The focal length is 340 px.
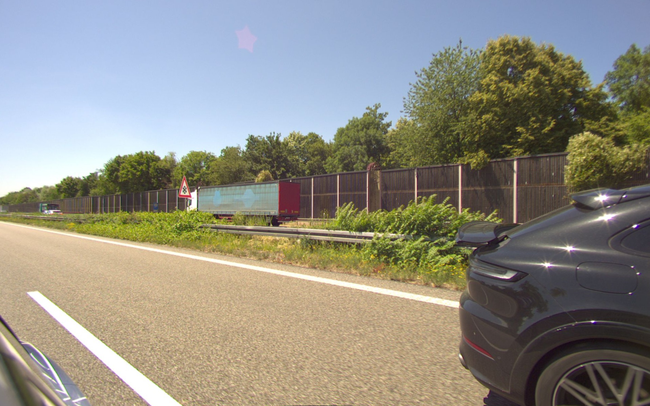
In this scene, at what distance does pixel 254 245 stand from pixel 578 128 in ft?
82.3

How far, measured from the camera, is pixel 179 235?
47.4 ft

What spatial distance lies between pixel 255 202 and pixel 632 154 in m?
27.5

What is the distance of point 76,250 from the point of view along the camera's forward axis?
12101 mm

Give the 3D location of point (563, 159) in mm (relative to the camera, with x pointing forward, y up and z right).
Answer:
(22267, 2712, 16027)

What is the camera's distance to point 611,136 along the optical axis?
2352 centimetres

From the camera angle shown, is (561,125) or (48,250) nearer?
(48,250)

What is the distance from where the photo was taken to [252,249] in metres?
11.1

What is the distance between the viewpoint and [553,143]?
24122mm

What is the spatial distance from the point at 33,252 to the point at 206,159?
173 feet

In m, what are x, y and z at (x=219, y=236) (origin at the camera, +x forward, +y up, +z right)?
(12.84, -1.28, -3.82)

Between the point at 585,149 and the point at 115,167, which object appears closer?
the point at 585,149

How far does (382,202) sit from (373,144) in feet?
74.4

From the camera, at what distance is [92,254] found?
435 inches

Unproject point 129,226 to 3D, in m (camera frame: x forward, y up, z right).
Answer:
(17.25, -1.23, -9.73)

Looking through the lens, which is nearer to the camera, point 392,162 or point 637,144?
point 637,144

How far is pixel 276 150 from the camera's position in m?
48.2

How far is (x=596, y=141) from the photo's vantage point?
829 inches

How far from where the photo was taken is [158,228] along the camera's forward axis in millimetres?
15312

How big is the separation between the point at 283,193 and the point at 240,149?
2539 centimetres

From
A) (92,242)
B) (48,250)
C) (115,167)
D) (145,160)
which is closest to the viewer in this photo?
(48,250)

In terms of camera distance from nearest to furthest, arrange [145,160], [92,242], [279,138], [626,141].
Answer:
[92,242], [626,141], [279,138], [145,160]

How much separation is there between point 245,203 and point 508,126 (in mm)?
22880
